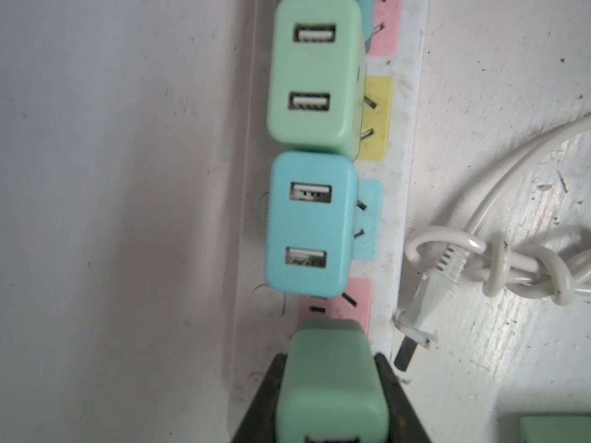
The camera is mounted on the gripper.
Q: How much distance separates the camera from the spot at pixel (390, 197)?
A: 11.8 cm
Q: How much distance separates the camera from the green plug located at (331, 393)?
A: 6.3 cm
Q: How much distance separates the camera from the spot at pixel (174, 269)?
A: 18.7 cm
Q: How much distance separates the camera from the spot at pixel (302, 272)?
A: 8.3 cm
